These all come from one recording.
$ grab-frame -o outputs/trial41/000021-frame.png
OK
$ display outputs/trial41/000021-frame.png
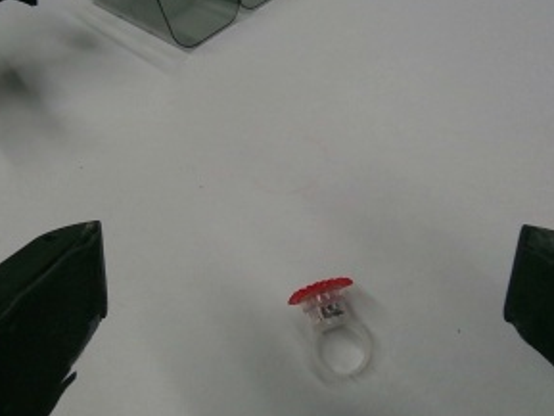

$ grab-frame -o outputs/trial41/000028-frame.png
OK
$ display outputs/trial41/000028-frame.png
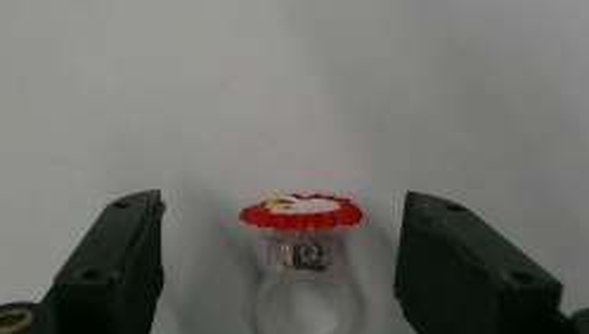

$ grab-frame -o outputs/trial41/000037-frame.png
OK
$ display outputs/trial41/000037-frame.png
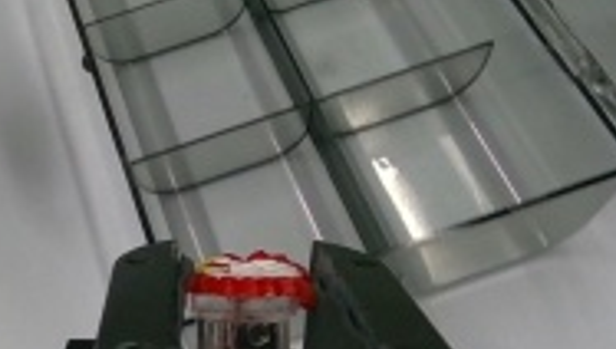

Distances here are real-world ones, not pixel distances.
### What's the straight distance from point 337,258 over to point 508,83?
16.4cm

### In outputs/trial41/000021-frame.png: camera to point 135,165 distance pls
23.6cm

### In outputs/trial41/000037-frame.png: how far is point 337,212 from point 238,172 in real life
3.6cm

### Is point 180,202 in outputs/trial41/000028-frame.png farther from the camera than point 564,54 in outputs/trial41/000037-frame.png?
no

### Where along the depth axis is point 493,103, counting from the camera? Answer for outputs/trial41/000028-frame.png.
12.2cm

